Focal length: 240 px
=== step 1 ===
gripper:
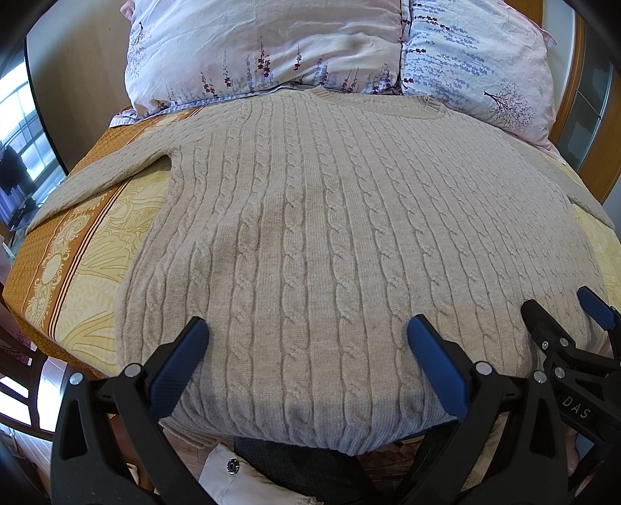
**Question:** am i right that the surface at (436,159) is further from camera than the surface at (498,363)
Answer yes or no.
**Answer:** Yes

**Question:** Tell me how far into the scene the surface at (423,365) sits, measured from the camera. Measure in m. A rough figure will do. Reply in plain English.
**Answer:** Relative to the camera, the surface at (423,365) sits at a depth of 0.09m.

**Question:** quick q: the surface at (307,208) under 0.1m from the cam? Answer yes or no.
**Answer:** No

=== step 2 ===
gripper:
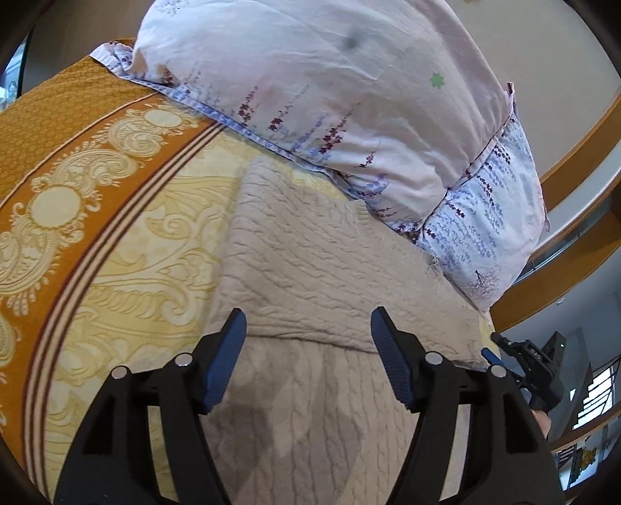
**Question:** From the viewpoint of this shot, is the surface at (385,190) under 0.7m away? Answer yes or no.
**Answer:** Yes

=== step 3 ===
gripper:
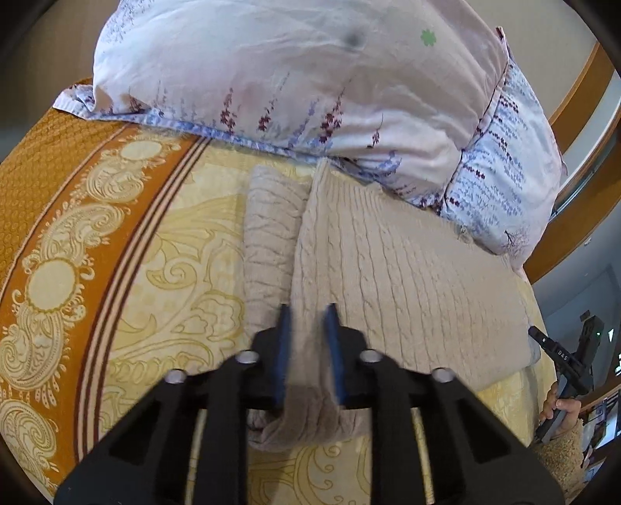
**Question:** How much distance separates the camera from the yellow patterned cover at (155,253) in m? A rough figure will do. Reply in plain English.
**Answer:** The camera is separated from the yellow patterned cover at (155,253) by 0.13m.

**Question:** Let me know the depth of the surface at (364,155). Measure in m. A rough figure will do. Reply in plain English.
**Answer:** The camera is separated from the surface at (364,155) by 0.26m.

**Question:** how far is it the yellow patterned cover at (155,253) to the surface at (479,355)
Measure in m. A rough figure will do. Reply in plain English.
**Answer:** The distance of the yellow patterned cover at (155,253) from the surface at (479,355) is about 0.28m.

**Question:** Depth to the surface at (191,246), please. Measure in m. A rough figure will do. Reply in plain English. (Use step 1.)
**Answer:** The distance from the camera to the surface at (191,246) is 0.13m.

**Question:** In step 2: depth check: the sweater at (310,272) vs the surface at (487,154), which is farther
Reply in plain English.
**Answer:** From the camera's viewpoint, the farther of the sweater at (310,272) and the surface at (487,154) is the surface at (487,154).

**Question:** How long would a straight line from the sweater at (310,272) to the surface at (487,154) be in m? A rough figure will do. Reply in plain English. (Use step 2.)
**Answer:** From the sweater at (310,272) to the surface at (487,154) it is 0.40m.

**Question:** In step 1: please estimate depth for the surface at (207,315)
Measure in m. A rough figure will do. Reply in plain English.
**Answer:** The camera sees the surface at (207,315) at a depth of 0.11m.

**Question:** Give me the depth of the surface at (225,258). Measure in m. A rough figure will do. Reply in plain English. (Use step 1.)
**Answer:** The depth at the surface at (225,258) is 0.13m.

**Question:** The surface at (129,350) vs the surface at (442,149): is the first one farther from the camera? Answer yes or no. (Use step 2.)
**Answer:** No

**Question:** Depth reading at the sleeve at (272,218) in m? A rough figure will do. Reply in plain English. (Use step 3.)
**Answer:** The sleeve at (272,218) is at a depth of 0.16m.

